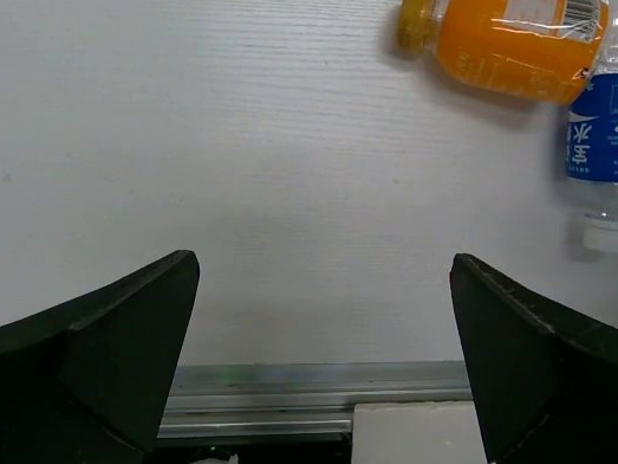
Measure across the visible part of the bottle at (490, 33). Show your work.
Actual span: about 11.6 cm
Edge pixels: (399, 15), (596, 55)
Span in pixels = sqrt((596 - 399)^2 + (55 - 15)^2) = 201 px
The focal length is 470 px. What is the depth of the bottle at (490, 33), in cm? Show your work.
Depth = focal length * actual span / span in pixels = 470 * 11.6 / 201 = 27.1 cm
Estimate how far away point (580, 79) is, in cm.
26.7
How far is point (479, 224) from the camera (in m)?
0.34
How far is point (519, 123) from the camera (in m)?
0.33
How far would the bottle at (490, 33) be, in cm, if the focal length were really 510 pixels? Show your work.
Depth = focal length * actual span / span in pixels = 510 * 11.6 / 201 = 29.4 cm
